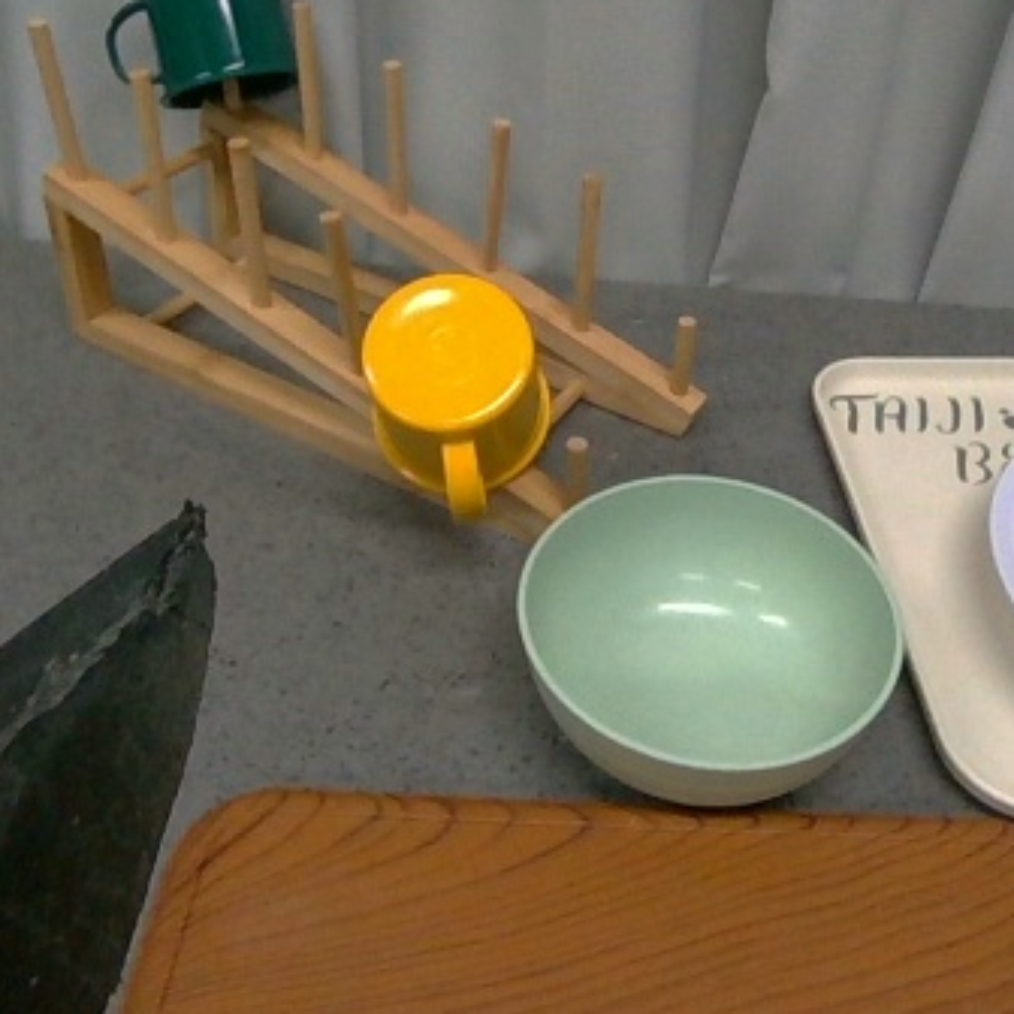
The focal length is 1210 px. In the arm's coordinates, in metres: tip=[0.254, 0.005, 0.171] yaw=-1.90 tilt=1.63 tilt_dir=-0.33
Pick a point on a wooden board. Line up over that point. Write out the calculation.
Wooden board: at (626, 931)
Spot straight below the gripper: below the picture
Gap right in the picture ~ 0.008 m
Gap up in the picture ~ 0.166 m
Picture right, in the arm's axes = (cos(yaw), sin(yaw)) = (cos(-1.90), sin(-1.90)) = (-0.323, -0.946)
Picture up, in the arm's axes = (-sin(yaw), cos(yaw)) = (0.946, -0.323)
Move = gap right * picture right + gap up * picture up = 0.008 * (-0.323, -0.946) + 0.166 * (0.946, -0.323) = (0.154, -0.061) m
Target = tip + move = (0.254, 0.005) + (0.154, -0.061) = (0.408, -0.056) m
Distance to move = sqrt(0.154**2 + (-0.061)**2) = 0.166 m
Lined up before the move (within 0.02 m)? 0.166 >= 0.02, so no
